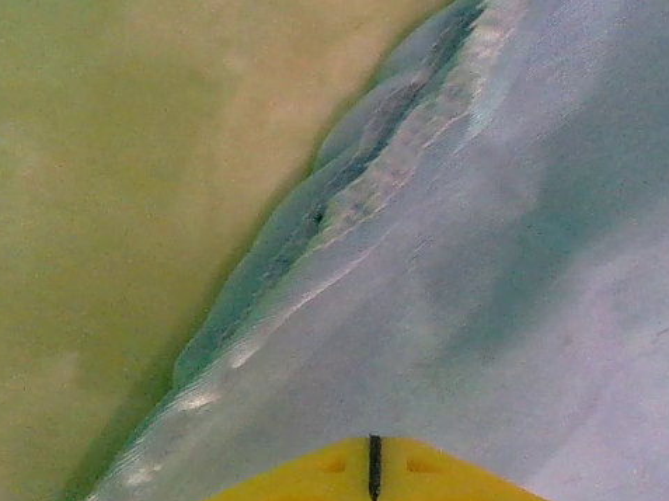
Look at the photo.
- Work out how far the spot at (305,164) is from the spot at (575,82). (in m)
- 0.060 m
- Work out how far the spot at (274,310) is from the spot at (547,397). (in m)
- 0.071 m
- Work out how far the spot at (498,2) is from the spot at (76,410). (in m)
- 0.103 m
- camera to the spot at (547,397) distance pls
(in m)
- 0.126 m
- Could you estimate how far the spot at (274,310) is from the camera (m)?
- 0.099 m
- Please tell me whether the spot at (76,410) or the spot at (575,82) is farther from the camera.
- the spot at (575,82)
